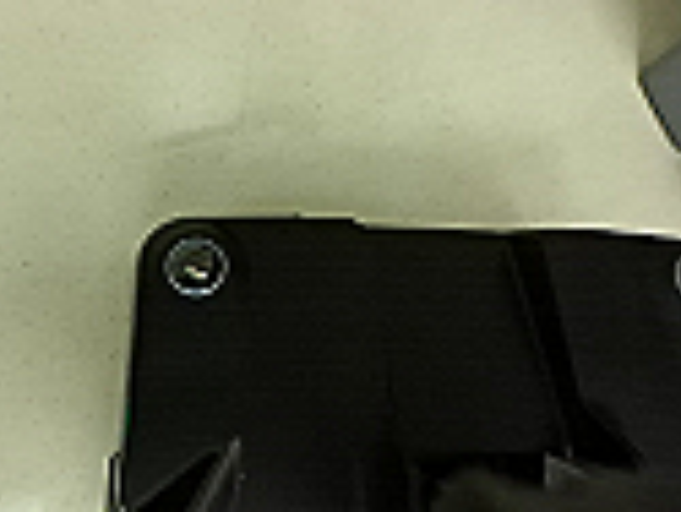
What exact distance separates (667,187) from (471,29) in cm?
49.8

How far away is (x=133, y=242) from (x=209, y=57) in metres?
0.357

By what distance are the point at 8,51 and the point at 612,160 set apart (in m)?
1.099

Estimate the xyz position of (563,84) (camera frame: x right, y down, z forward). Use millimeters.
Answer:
(447, -346, 1024)

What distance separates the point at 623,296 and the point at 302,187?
1.605ft

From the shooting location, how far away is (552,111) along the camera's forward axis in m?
0.998

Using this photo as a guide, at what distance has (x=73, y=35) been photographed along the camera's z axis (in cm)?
79.0

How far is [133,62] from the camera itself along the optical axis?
0.804 metres

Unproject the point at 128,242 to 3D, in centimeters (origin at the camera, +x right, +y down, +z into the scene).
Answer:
(-32.2, -2.1, 72.9)

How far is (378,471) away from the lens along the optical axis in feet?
1.346

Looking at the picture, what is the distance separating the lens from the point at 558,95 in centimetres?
101.3

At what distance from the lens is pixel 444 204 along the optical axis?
0.886 metres

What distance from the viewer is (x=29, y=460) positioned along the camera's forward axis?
62.3 centimetres

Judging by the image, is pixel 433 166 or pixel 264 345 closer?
pixel 264 345

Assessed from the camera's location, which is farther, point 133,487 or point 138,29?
point 138,29

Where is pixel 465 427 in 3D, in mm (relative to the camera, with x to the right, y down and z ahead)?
(116, 161, 471)

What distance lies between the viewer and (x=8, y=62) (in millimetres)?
755

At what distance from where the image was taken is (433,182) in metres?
0.893

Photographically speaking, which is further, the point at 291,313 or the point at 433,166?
the point at 433,166

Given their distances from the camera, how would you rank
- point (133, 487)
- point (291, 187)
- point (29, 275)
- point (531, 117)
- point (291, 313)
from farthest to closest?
point (531, 117)
point (291, 187)
point (29, 275)
point (291, 313)
point (133, 487)

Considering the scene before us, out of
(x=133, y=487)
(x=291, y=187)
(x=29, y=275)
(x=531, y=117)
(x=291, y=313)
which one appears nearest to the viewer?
(x=133, y=487)

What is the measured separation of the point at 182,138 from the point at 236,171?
103 millimetres

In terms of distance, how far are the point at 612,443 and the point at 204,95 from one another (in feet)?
2.439
